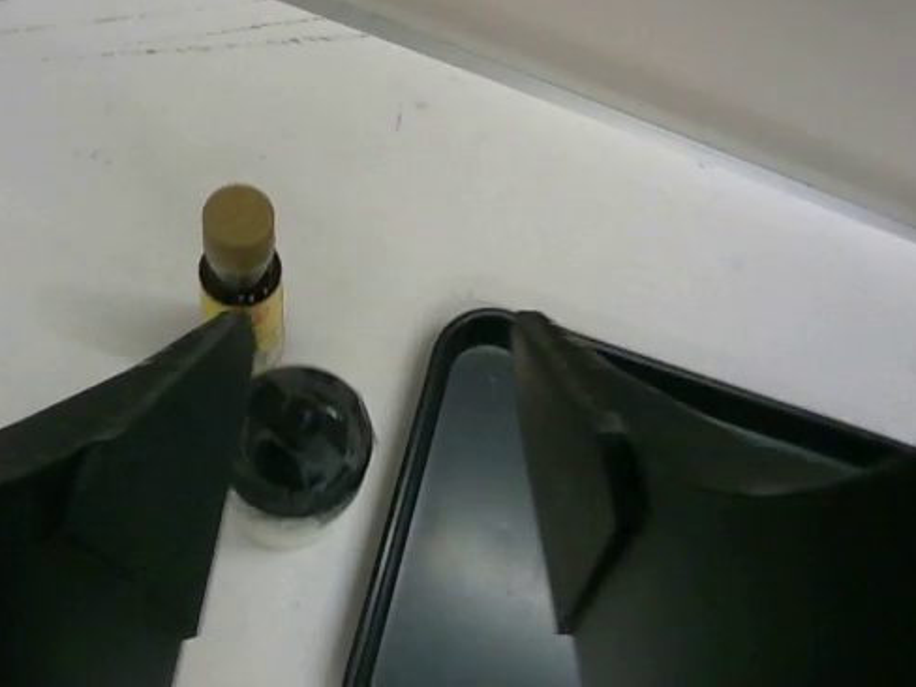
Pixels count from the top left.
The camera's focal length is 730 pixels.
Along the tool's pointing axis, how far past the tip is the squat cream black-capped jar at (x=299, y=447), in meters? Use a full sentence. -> Along the gripper's pointing direction, the squat cream black-capped jar at (x=299, y=447) lies ahead of the fingertips by 0.040 m.
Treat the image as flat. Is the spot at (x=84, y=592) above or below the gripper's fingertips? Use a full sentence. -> In the image, the spot at (x=84, y=592) is below the gripper's fingertips.
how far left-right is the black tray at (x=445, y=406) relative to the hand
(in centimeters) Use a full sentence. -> With respect to the gripper tips, the lateral displacement of the black tray at (x=445, y=406) is 2.9 cm to the right.
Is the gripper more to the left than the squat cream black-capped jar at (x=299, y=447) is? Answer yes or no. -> no
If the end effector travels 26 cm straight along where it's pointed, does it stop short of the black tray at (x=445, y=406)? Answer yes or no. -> no
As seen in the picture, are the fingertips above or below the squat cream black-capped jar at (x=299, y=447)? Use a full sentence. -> The fingertips appear above the squat cream black-capped jar at (x=299, y=447) in the picture.
